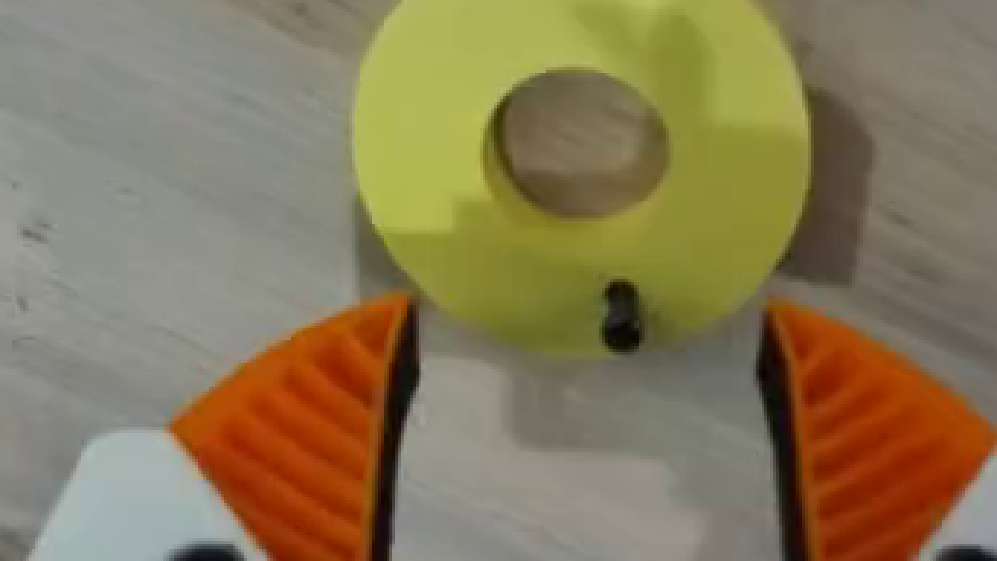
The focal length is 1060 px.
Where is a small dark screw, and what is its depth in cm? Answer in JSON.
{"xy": [620, 332], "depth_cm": 20.9}
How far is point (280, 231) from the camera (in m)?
0.24
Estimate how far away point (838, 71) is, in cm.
21.0
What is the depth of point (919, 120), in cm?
21.3
